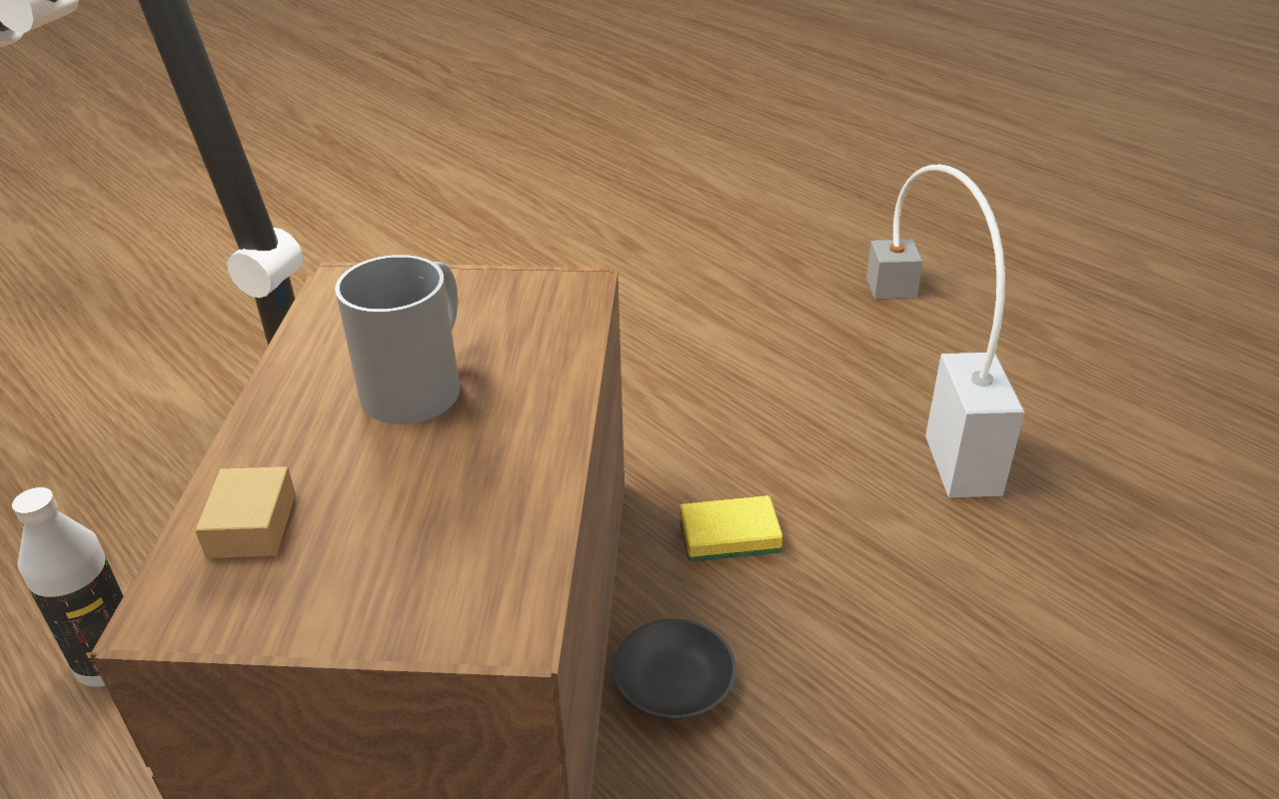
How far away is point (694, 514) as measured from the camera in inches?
43.74

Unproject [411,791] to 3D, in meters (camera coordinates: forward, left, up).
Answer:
(0.733, 0.154, -0.265)

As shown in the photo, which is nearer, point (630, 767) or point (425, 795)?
point (425, 795)

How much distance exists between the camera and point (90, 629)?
94.0 cm

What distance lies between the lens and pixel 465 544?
29.00 inches

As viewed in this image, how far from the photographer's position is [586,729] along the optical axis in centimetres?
83.2

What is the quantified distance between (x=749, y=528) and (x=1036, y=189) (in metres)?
0.93

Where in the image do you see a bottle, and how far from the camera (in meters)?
(66,579), 0.902 meters

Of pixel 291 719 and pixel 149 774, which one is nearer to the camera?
pixel 291 719

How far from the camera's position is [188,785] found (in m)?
0.75

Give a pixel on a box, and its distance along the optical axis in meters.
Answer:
(246, 512), 0.724 meters

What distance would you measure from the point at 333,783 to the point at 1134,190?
1.50 meters

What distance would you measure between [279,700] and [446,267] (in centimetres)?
35.4

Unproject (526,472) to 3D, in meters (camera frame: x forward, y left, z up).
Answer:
(0.793, 0.083, -0.054)

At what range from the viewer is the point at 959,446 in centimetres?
111.4

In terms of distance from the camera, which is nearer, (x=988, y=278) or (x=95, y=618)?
(x=95, y=618)

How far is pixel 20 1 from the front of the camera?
3.475ft

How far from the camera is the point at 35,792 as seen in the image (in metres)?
0.90

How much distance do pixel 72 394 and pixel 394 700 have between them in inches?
34.38
